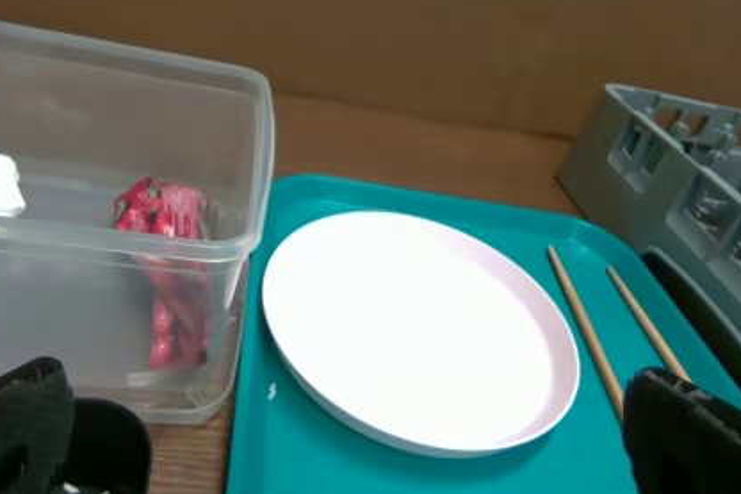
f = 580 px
Q1. Is the small white plate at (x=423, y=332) positioned to the left or right of the gripper in this frame?
A1. Right

Q2. How far does the hand need to go straight ahead to be even with the small white plate? I need it in cm. Roughly is fine. Write numbers in words.
A2. Twenty centimetres

